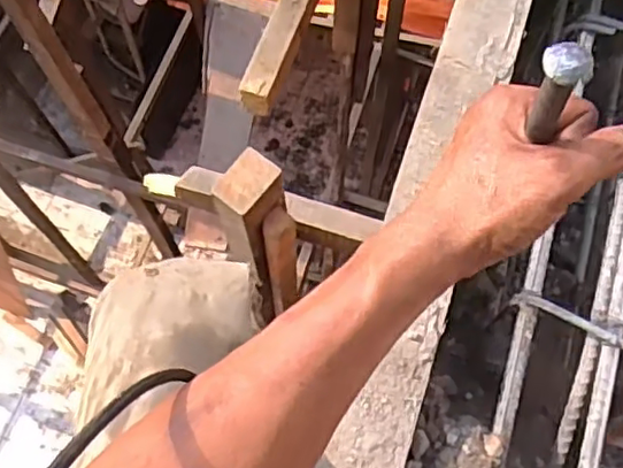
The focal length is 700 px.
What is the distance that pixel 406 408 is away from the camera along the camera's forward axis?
19.68 inches

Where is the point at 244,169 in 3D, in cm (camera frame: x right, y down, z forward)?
(-7.4, -7.1, 77.5)

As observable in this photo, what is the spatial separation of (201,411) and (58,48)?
1513 mm

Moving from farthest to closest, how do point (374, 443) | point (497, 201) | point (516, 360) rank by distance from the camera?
point (516, 360)
point (374, 443)
point (497, 201)

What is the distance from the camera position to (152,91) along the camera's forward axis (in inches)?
93.61

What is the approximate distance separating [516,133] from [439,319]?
20.6 centimetres

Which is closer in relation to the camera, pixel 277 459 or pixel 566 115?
pixel 277 459

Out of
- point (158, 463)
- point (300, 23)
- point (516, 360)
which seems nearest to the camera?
point (158, 463)

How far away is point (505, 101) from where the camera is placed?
36.1 cm

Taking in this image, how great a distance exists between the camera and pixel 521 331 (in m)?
0.57

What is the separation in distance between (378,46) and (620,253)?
74.72 inches

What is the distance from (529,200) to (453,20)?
334 millimetres

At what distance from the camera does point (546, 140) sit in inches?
13.68

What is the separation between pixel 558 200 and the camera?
33.7 centimetres

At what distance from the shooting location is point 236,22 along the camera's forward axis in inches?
89.21

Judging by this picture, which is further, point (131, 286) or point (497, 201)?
point (131, 286)

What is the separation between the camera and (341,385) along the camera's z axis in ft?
1.06

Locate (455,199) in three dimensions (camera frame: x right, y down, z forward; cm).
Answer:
(7.4, -1.8, 36.3)

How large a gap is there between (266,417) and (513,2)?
0.48 meters

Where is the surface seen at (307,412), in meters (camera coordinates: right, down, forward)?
(-0.002, 0.077, 0.306)

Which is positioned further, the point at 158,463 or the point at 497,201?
the point at 497,201

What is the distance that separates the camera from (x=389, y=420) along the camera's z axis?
0.49 m

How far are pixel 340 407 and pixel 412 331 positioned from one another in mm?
199
